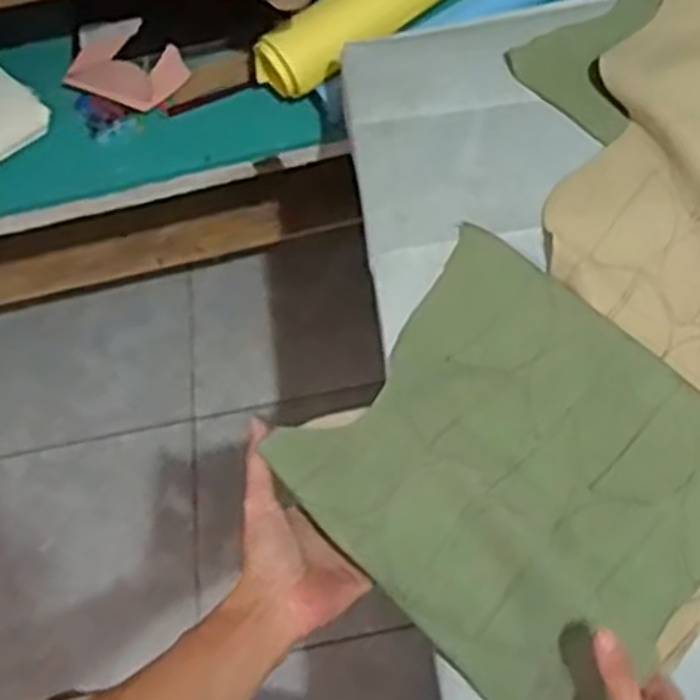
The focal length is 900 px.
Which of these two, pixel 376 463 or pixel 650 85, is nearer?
pixel 376 463

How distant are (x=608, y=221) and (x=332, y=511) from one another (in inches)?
14.56

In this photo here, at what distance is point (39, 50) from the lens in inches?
49.10

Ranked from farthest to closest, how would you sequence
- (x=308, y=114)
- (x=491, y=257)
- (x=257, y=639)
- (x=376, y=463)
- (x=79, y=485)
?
1. (x=79, y=485)
2. (x=308, y=114)
3. (x=491, y=257)
4. (x=376, y=463)
5. (x=257, y=639)

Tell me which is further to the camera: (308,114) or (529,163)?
(308,114)

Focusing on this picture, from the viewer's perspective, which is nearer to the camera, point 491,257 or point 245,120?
point 491,257

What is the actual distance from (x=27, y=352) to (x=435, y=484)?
4.162ft

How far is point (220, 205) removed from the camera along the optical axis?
1.679m

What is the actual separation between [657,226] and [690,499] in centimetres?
26.4

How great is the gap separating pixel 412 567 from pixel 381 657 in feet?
2.917

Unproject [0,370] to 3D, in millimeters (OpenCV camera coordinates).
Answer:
(-630, 28, 1809)

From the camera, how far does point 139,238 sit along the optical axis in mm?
1581

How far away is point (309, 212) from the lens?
176.1 centimetres

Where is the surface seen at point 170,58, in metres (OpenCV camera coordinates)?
(-0.230, -0.379, 1.185)

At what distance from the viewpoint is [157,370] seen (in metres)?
1.739

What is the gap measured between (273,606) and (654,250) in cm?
45.2

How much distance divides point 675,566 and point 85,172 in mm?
829

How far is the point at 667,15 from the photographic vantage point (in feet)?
2.931

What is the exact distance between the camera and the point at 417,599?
688 millimetres

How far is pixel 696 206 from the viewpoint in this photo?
80.9 cm

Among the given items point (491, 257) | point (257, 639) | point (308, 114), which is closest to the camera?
point (257, 639)

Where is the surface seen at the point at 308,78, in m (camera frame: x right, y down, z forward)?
(-0.050, -0.326, 1.073)

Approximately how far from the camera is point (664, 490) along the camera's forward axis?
2.311 feet
